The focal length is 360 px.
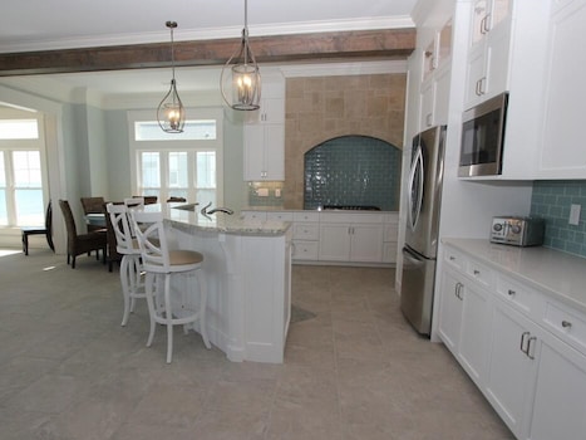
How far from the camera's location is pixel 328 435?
184cm

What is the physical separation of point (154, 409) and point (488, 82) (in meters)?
2.88

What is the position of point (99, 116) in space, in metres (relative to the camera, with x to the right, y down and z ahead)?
(-3.68, -1.95, 6.71)

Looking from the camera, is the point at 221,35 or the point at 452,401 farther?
the point at 221,35

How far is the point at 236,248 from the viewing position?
2.48 meters

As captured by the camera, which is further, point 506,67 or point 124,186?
point 124,186

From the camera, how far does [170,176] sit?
6.91 metres

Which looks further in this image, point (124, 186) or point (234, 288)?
point (124, 186)

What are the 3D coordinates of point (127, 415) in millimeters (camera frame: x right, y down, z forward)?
(-924, 1087, 1899)

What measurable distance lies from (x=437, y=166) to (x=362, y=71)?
3121 mm

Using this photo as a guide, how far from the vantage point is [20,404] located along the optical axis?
1941mm

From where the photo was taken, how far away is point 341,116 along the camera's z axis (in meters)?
5.66

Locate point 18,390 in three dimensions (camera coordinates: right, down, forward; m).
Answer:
(-1.71, 1.06, 2.07)

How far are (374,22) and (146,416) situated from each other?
4.07 m

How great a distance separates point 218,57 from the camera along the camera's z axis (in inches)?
162

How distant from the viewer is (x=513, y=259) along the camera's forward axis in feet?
7.11

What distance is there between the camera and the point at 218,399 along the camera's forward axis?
82.7 inches

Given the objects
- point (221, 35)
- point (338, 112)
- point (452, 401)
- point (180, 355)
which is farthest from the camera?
point (338, 112)

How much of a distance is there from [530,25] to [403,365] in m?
2.21

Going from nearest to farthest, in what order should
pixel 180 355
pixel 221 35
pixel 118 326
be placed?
pixel 180 355
pixel 118 326
pixel 221 35

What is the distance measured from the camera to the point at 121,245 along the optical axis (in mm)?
3000

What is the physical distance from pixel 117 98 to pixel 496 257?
271 inches

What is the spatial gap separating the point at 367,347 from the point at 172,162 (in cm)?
538
